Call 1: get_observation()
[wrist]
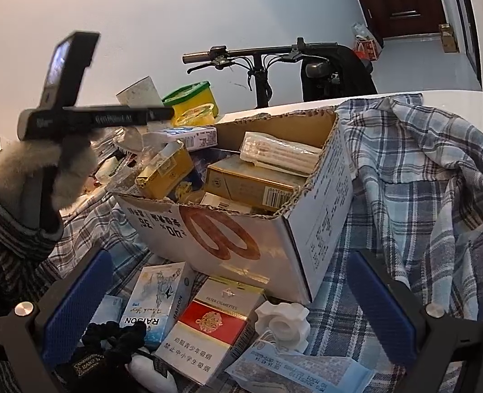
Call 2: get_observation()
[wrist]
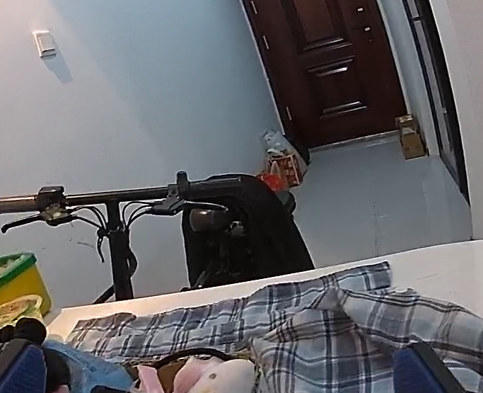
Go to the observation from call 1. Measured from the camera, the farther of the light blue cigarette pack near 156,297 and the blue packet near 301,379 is the light blue cigarette pack.
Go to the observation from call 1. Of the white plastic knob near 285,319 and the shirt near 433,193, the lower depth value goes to the white plastic knob.
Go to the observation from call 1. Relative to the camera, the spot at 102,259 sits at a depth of 96 mm.
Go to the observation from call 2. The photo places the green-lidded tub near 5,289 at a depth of 503 mm.
